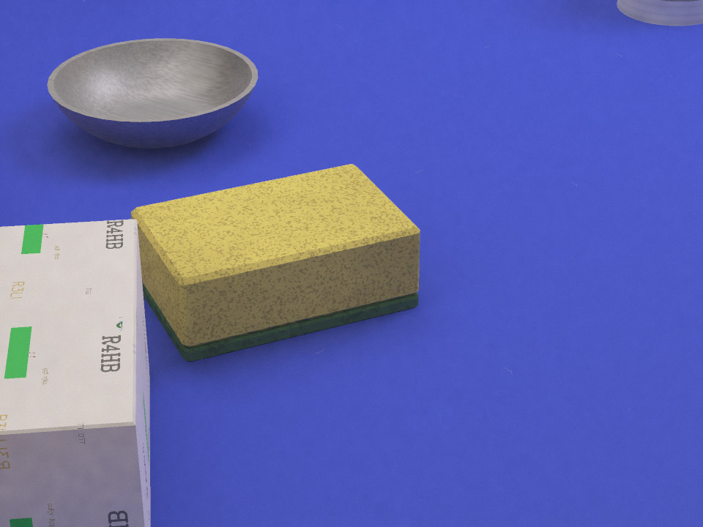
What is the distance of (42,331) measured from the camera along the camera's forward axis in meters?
0.495

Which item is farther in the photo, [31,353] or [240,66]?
[240,66]

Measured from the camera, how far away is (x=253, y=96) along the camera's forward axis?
32.19 inches

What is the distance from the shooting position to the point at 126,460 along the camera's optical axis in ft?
1.505

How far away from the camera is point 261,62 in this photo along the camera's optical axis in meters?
0.858

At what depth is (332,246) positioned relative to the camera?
60.4 centimetres

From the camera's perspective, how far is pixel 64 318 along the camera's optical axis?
50.2cm

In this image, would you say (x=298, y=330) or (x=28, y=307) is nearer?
(x=28, y=307)

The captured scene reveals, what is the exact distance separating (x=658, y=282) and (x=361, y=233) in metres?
0.133

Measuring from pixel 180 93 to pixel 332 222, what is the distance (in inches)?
8.53

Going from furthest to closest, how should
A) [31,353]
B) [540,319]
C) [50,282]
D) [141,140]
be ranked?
[141,140]
[540,319]
[50,282]
[31,353]

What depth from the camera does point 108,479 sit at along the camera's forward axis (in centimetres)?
46.1

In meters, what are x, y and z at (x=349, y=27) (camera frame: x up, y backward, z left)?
(0.137, -0.902, 0.001)

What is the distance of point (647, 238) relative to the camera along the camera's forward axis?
0.684 m

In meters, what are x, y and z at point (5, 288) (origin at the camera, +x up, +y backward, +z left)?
(-0.008, -0.519, 0.116)

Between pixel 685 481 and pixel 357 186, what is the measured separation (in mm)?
192

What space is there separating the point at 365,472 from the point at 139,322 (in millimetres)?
94

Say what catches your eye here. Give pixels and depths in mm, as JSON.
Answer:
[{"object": "sponge", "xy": [275, 260], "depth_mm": 596}]
